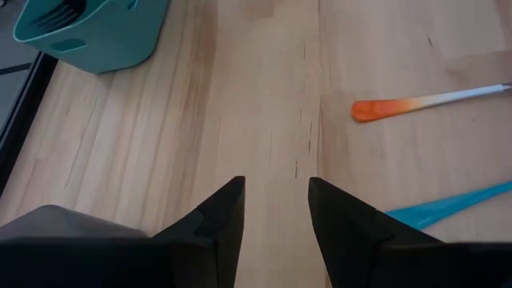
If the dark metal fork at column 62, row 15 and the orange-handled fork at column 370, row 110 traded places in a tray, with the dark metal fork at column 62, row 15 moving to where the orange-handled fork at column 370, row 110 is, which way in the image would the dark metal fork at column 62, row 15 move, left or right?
Right
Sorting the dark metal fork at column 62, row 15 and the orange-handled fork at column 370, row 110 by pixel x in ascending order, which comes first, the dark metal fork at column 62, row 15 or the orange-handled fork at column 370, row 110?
The dark metal fork
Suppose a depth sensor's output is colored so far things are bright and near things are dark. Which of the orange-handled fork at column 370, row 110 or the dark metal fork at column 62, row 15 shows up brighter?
The dark metal fork
